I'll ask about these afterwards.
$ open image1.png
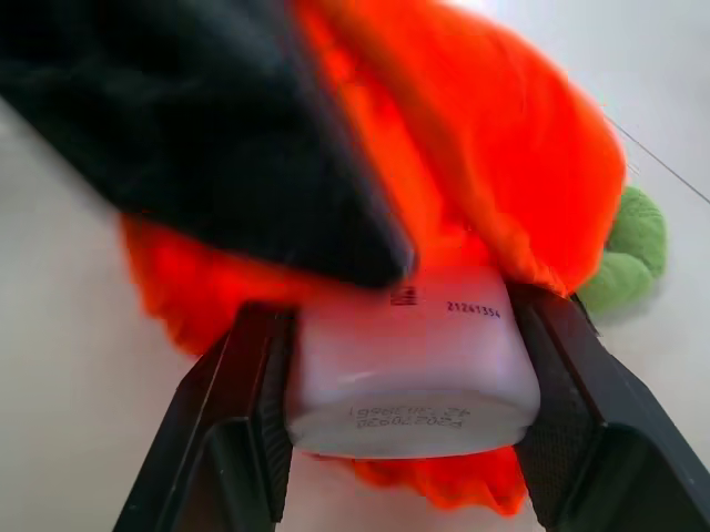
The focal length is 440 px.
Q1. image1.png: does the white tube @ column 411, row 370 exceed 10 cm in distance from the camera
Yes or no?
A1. No

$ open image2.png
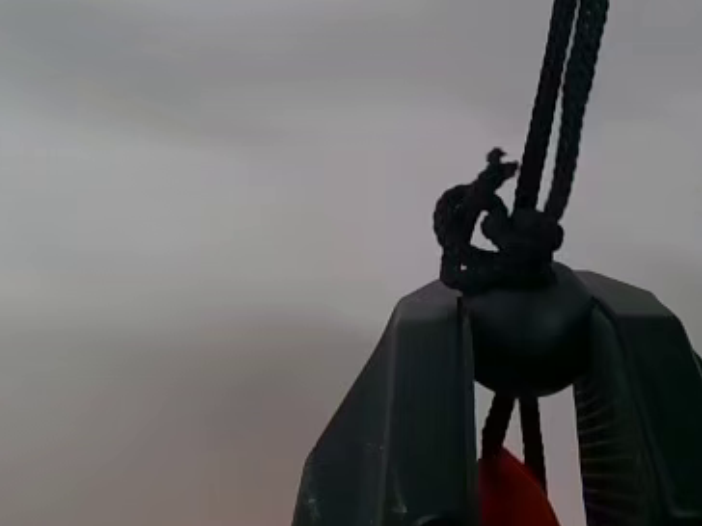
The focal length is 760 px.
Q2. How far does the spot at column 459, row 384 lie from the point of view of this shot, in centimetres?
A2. About 7.2 cm.

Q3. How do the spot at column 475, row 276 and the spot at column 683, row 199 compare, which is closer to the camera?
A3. The spot at column 475, row 276 is closest.

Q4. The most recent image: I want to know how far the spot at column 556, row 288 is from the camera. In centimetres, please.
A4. I'd say 8.8 cm.

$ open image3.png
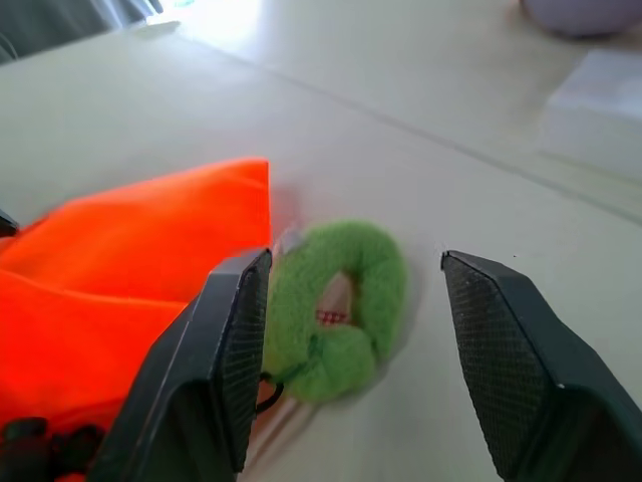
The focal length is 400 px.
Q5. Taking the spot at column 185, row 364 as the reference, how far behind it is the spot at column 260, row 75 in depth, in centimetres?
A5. The spot at column 260, row 75 sits 28.3 cm further back.

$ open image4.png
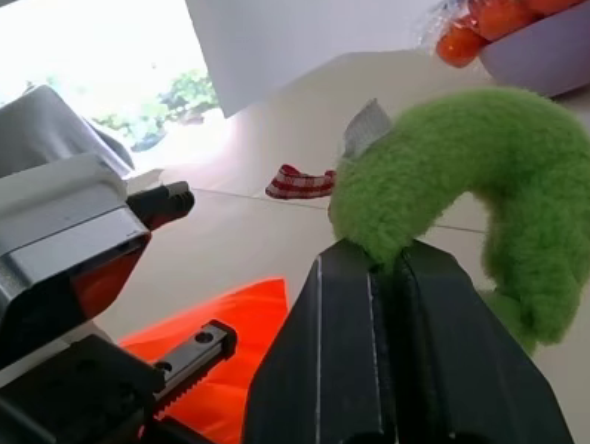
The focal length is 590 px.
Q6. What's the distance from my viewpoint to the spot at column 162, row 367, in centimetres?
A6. 18.8 cm, roughly.

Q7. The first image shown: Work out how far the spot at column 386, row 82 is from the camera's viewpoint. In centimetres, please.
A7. The camera is 7.0 cm from the spot at column 386, row 82.

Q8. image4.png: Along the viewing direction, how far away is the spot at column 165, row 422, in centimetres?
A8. Its depth is about 17.4 cm.

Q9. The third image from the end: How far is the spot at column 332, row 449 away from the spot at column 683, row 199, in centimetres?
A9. About 14.9 cm, straight-line.

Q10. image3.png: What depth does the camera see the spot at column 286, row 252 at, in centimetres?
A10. I'd say 14.0 cm.

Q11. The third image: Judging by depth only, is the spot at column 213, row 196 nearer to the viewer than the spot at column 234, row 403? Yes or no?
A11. No

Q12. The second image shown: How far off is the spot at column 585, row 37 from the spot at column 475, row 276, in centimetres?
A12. roughly 3.3 cm

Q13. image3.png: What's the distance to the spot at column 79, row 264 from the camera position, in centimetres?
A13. Depth: 14.4 cm.

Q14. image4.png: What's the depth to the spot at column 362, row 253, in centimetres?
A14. Roughly 9.0 cm.

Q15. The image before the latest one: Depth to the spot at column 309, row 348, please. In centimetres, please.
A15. Somewhere near 13.1 cm.

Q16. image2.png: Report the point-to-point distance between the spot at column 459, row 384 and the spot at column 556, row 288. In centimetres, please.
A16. Close to 2.3 cm.

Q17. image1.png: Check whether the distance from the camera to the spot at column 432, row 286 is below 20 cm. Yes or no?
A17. Yes

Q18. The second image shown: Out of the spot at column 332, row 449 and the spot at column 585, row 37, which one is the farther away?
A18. That would be the spot at column 585, row 37.

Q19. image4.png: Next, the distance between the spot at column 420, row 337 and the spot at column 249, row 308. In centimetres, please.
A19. Straight line: 23.9 cm.

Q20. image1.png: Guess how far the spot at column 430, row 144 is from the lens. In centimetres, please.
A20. Maybe 7.3 cm.

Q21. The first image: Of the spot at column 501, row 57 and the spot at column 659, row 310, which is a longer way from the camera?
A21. The more distant is the spot at column 659, row 310.

